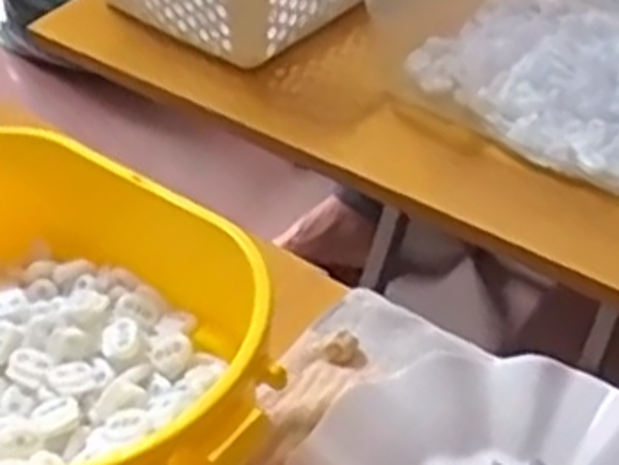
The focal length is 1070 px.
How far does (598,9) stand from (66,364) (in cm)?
46.2

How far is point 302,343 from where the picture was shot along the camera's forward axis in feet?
1.876

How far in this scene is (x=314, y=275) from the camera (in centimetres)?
60.6

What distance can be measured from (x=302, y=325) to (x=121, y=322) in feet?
0.363

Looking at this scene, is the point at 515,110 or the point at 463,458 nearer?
the point at 463,458

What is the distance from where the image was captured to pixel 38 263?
55.6cm

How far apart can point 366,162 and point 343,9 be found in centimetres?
16.6

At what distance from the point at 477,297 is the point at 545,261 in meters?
0.565

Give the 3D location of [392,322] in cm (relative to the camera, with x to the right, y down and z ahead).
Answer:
(4.4, 4.8, 57.9)

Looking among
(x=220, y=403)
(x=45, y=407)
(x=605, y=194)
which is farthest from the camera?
(x=605, y=194)

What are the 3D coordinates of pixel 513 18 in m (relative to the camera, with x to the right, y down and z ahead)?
(0.146, -0.153, 0.764)

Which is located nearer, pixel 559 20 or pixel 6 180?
pixel 6 180

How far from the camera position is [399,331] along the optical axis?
22.67 inches

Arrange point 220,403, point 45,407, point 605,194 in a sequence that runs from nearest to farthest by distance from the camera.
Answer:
1. point 220,403
2. point 45,407
3. point 605,194

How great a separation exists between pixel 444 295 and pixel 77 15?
54.9cm

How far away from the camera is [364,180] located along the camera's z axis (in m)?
0.679

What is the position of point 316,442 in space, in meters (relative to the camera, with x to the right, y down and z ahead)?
(0.003, 0.095, 0.489)

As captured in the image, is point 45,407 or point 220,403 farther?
point 45,407

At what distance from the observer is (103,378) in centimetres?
51.2

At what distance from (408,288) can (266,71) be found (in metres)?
0.490

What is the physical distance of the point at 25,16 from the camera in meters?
1.541

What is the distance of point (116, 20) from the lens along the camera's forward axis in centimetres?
82.8

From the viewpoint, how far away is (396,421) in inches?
19.61
